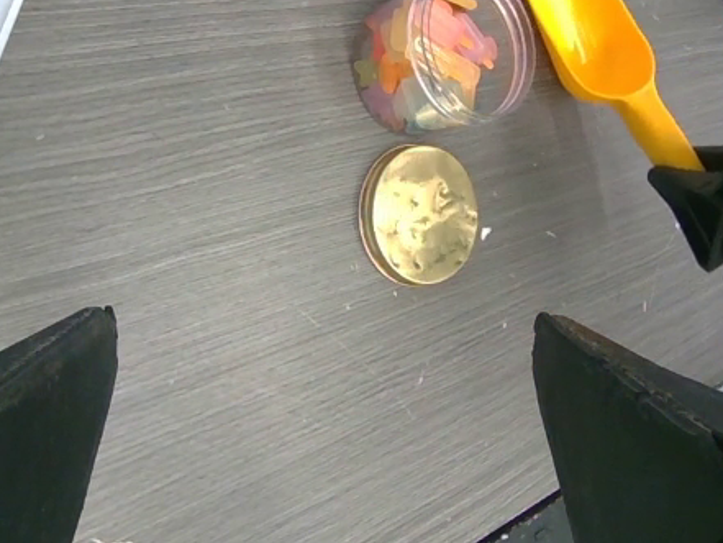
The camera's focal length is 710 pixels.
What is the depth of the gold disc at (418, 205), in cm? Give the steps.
Real size ~ 8.2 cm
Edges: (418, 145), (418, 286)
Apparent size = 286 - 145 = 141 px
Depth = focal length * real size / apparent size = 710 * 8.2 / 141 = 41.3 cm
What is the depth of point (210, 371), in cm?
35.3
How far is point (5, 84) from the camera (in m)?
0.30
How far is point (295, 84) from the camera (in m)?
0.38
